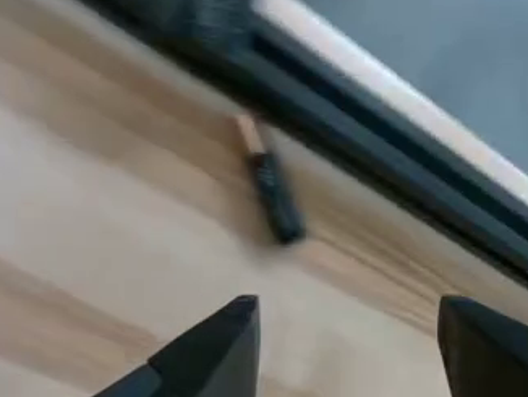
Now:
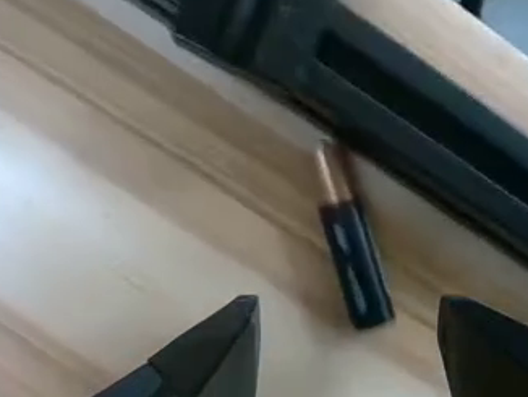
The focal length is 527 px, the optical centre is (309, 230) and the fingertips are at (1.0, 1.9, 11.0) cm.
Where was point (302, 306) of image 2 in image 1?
[236, 235]
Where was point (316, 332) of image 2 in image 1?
[247, 253]
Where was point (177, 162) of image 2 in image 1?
[128, 129]
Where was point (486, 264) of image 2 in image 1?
[373, 202]
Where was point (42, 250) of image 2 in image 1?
[20, 205]
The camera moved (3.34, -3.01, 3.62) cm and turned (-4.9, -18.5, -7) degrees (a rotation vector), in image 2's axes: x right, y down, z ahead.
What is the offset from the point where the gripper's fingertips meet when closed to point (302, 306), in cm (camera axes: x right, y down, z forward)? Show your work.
In image 1: (236, 235)
Lens distortion: small
Without the rotation = (236, 235) rotated by (4.9, 18.5, 7) degrees = (410, 191)
Shift in y = 191 - 306 = -115 px
Pixels from centre = 191 - 230 = -39 px
Depth = (focal length * move down - pixels from centre * move ahead) / shift = (527 * (-3.01) - (-39) * 3.62) / (-115) = (-1586.27 - (-141.18)) / (-115) = -1445.09 / (-115) = 12.6 cm
Right of the camera = (x - centre x) * depth / focal length = (302 - 309) * 12.6 / 527 = -0.2 cm
Down from the camera = (y - centre y) * depth / focal length = (306 - 230) * 12.6 / 527 = 1.8 cm
From the fingertips = (right, down, depth) - fingertips = (-0.2, 1.8, 12.6) - (1.0, 1.9, 11.0) = (-1.2, -0.1, 1.6) cm
Is that point where the fingertips would close? no
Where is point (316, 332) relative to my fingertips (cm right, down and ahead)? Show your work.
In image 1: (247, 253)
Lens distortion: small
Without the rotation = (247, 253) rotated by (4.9, 18.5, 7) degrees = (419, 210)
Shift in y = 210 - 332 = -122 px
Pixels from centre = 210 - 230 = -20 px
Depth = (focal length * move down - pixels from centre * move ahead) / shift = (527 * (-3.01) - (-20) * 3.62) / (-122) = (-1586.27 - (-72.4)) / (-122) = -1513.87 / (-122) = 12.4 cm
Right of the camera = (x - centre x) * depth / focal length = (316 - 309) * 12.4 / 527 = 0.2 cm
Down from the camera = (y - centre y) * depth / focal length = (332 - 230) * 12.4 / 527 = 2.4 cm
From the fingertips = (right, down, depth) - fingertips = (0.2, 2.4, 12.4) - (1.0, 1.9, 11.0) = (-0.8, 0.5, 1.4) cm
Is that point where the fingertips would close? maybe
